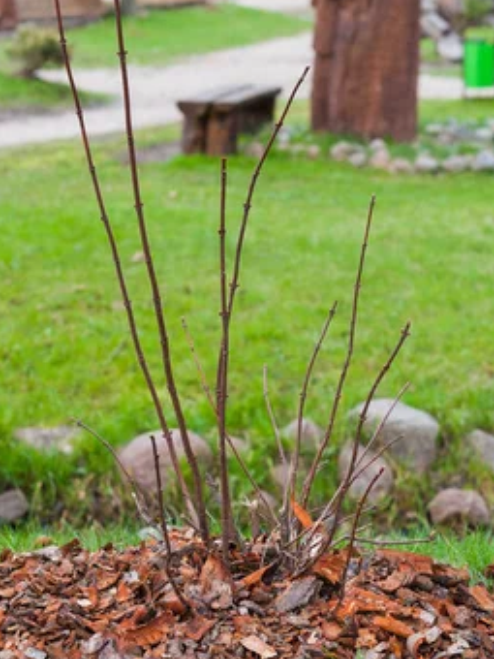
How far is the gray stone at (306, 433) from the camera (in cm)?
579.7
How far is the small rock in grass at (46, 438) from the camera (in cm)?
585.5
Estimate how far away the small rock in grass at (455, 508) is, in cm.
555.9
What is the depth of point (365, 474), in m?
5.652
